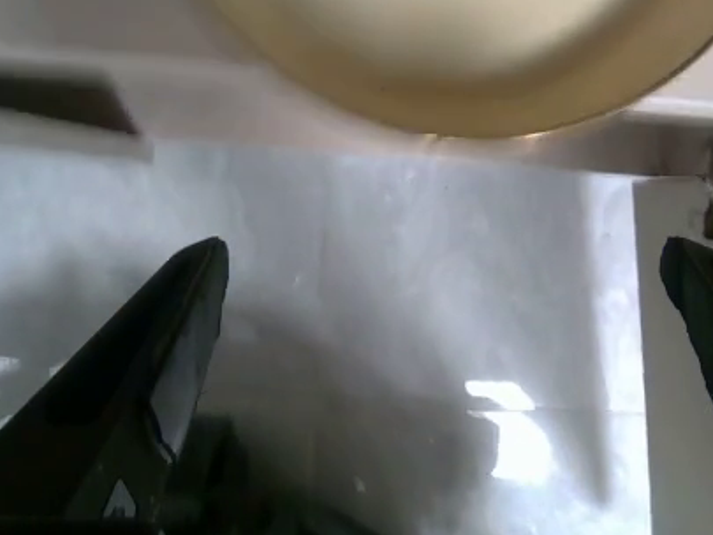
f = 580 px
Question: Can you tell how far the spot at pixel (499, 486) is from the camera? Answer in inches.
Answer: Depth: 24.9 in.

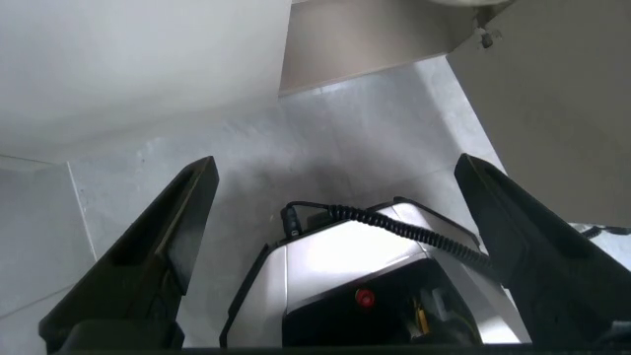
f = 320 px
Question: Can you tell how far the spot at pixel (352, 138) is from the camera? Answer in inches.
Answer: Depth: 29.3 in.

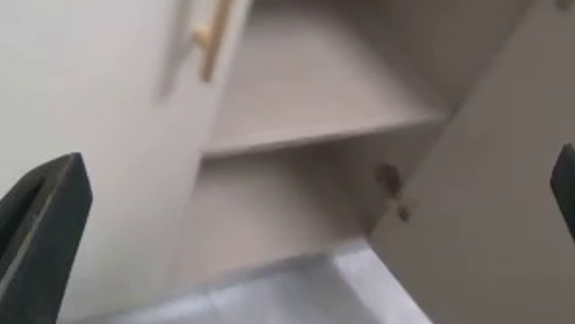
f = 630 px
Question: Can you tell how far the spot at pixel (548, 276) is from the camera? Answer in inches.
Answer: Depth: 30.1 in.

